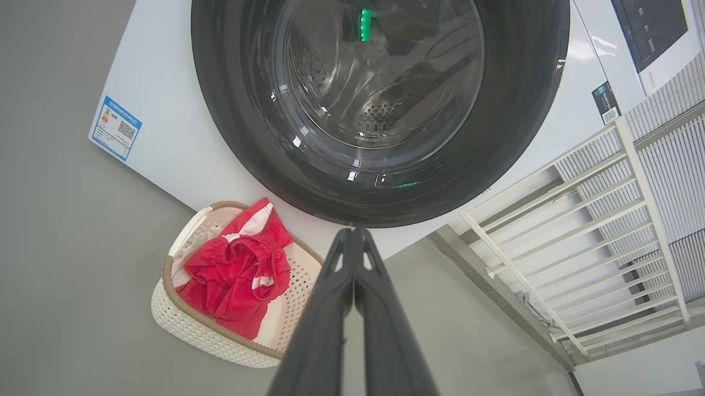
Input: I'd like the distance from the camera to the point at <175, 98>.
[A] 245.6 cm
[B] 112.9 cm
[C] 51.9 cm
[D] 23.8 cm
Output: C
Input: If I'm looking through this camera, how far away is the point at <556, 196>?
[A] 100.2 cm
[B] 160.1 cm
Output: B
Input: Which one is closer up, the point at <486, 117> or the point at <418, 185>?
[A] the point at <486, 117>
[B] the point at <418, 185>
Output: A
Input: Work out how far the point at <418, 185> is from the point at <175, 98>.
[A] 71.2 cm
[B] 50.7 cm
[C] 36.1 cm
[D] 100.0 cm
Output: B
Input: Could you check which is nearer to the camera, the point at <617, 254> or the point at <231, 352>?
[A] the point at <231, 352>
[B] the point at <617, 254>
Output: A
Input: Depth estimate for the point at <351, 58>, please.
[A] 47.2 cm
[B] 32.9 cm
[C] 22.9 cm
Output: A
